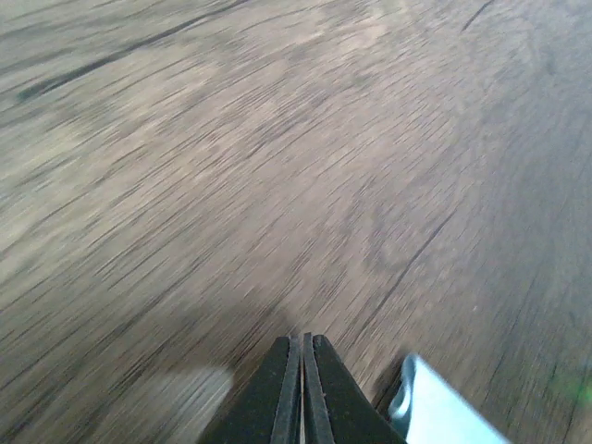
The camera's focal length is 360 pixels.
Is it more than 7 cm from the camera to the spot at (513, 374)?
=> yes
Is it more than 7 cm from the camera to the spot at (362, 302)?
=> yes
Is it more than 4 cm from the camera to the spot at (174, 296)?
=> yes
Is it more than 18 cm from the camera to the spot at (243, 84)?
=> no
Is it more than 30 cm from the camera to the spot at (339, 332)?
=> no
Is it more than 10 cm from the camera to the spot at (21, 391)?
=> no
